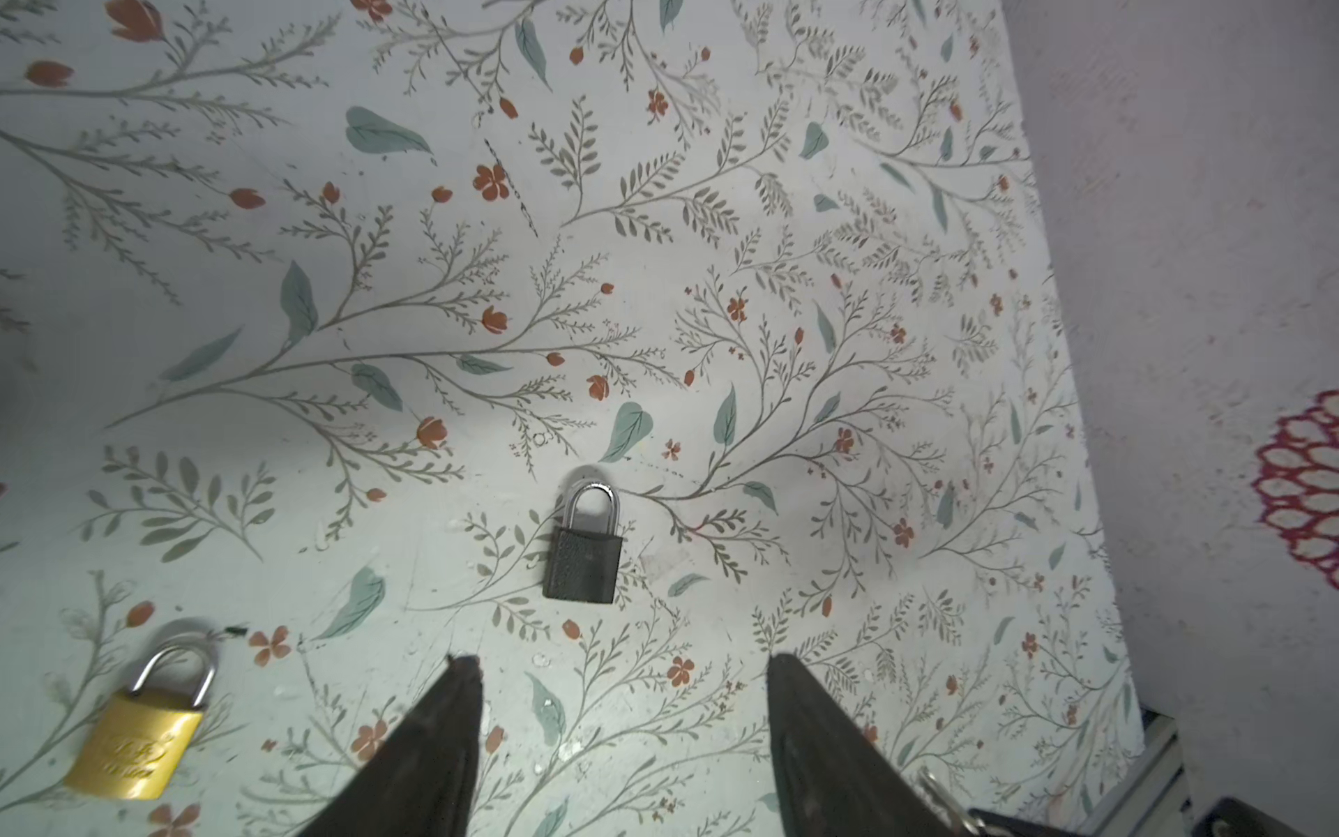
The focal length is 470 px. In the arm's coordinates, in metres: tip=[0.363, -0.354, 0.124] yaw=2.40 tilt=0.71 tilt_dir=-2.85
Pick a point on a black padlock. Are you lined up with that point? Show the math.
Black padlock: pixel (583, 562)
Where the gripper would land if it went straight down: (513, 574)
Error right in the picture ≈ 0.029 m
Error up in the picture ≈ 0.004 m
Picture right, in the arm's axes = (cos(yaw), sin(yaw)) = (cos(2.40), sin(2.40)) = (-0.737, 0.675)
Picture up, in the arm's axes = (-sin(yaw), cos(yaw)) = (-0.675, -0.737)
Move = error right × picture right + error up × picture up = 0.029 × (-0.737, 0.675) + 0.004 × (-0.675, -0.737) = (-0.024, 0.017) m
Target = tip + move = (0.363, -0.354) + (-0.024, 0.017) = (0.339, -0.337) m
Length of the move = √((-0.024)² + 0.017²) = 0.029 m
Lined up (within 0.02 m)? 0.029 ≥ 0.02, so no
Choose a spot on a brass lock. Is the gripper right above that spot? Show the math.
Brass lock: pixel (132, 751)
Where the gripper would land if it went straight down: (513, 574)
Error right in the picture ≈ -0.116 m
Error up in the picture ≈ -0.039 m
Picture right, in the arm's axes = (cos(yaw), sin(yaw)) = (cos(2.40), sin(2.40)) = (-0.737, 0.675)
Picture up, in the arm's axes = (-sin(yaw), cos(yaw)) = (-0.675, -0.737)
Move = error right × picture right + error up × picture up = -0.116 × (-0.737, 0.675) + (-0.039) × (-0.675, -0.737) = (0.112, -0.050) m
Target = tip + move = (0.363, -0.354) + (0.112, -0.050) = (0.475, -0.404) m
Length of the move = √(0.112² + (-0.050)²) = 0.123 m
Lined up (within 0.02 m)? 0.123 ≥ 0.02, so no
